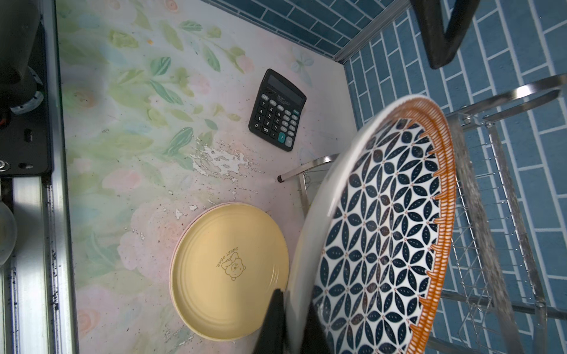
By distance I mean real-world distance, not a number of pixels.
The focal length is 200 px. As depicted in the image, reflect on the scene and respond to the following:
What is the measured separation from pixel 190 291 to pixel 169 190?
0.500 ft

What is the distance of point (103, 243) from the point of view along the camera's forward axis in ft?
0.88

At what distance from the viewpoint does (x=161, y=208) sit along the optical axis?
12.37 inches

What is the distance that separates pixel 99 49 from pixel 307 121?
0.43 meters

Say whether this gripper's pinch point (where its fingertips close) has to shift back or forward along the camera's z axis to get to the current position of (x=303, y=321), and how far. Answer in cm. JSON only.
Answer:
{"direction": "back", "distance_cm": 2.3}

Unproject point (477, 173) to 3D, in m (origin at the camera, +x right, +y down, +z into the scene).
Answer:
(0.472, -0.028, 0.500)

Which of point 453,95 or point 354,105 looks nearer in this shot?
point 453,95

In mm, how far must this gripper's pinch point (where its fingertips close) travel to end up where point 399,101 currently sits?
108

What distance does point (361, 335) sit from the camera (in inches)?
5.87

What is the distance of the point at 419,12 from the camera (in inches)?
3.84

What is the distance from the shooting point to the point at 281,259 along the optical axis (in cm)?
39.5

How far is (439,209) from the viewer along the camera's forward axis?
0.590 feet

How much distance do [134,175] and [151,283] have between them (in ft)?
0.49

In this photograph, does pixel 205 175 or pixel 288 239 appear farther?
pixel 288 239

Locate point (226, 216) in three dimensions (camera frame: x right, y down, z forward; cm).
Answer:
(-10.9, 5.2, 35.0)

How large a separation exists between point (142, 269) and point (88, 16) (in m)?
0.36

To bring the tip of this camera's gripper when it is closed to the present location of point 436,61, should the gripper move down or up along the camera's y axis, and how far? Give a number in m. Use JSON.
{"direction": "up", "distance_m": 0.113}

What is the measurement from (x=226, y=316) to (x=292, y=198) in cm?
25.5

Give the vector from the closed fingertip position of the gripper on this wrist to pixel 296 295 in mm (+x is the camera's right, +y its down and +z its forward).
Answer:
(4, -14, -24)

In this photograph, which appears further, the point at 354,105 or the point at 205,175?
the point at 354,105

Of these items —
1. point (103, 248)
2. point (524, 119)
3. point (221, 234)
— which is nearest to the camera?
point (103, 248)

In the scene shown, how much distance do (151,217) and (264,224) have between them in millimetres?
184

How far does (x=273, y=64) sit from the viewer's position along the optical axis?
51.7cm

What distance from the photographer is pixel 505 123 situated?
0.46 meters

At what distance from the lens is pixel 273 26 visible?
1.934 feet

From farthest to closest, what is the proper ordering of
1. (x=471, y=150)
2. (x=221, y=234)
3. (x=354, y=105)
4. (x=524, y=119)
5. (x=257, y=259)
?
(x=354, y=105)
(x=471, y=150)
(x=524, y=119)
(x=257, y=259)
(x=221, y=234)

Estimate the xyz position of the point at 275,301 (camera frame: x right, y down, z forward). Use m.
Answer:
(-0.006, 0.046, 0.084)
